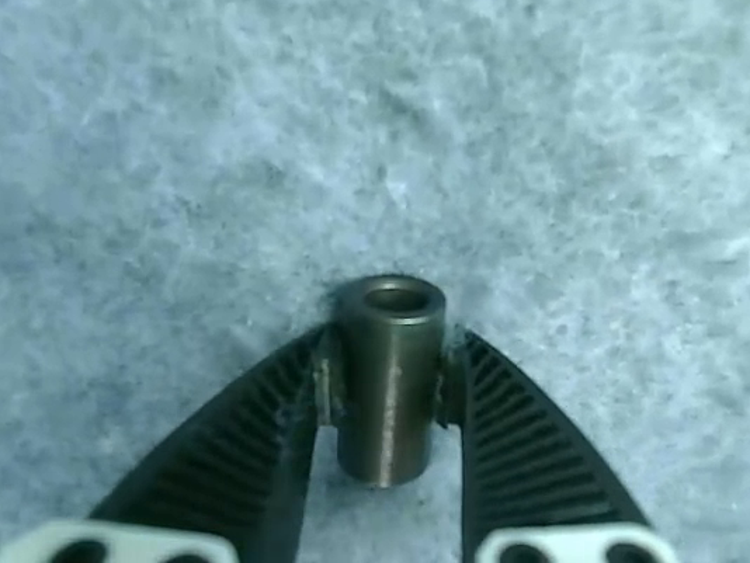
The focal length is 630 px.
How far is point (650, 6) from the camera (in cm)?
9.7
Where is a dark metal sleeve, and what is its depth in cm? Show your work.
Position in the image: (391, 381)
Edges: (390, 275), (390, 486)
Size in pixels = 486 - 275 = 211 px
Real size ≈ 3.8 cm
Depth = focal length × real size / size in pixels = 630 × 3.8 / 211 = 11.3 cm
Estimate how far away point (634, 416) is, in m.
0.13
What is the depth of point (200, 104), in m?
0.10
